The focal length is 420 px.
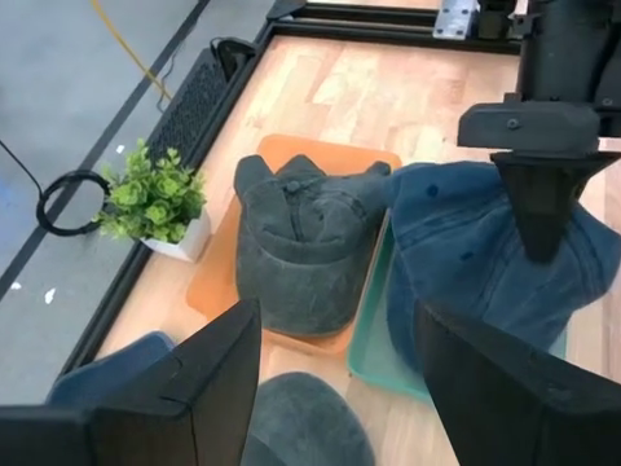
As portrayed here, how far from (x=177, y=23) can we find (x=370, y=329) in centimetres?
255.1

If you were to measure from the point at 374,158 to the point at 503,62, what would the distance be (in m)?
0.317

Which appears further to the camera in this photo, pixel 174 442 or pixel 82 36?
pixel 82 36

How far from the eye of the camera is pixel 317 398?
39.7cm

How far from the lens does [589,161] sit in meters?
0.231

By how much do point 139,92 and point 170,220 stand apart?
2006 mm

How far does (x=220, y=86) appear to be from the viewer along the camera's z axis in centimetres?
83.7

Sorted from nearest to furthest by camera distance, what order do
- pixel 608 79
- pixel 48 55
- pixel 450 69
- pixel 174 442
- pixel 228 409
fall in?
pixel 174 442 < pixel 228 409 < pixel 608 79 < pixel 450 69 < pixel 48 55

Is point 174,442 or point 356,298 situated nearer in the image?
point 174,442

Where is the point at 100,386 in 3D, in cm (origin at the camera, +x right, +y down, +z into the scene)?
(-23.7, 17.3, 45.7)

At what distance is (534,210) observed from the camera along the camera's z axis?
27.5 centimetres

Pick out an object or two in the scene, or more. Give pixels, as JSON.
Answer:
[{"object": "blue hat", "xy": [484, 280]}]

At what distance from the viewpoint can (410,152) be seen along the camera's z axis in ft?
2.020

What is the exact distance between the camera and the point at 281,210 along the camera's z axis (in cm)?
47.1

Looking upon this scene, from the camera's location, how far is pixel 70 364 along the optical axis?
0.489 m

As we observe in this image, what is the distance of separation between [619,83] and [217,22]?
2.544m

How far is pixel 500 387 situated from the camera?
0.227ft

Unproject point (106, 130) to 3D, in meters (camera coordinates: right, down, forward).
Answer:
(-1.020, -0.514, 2.050)
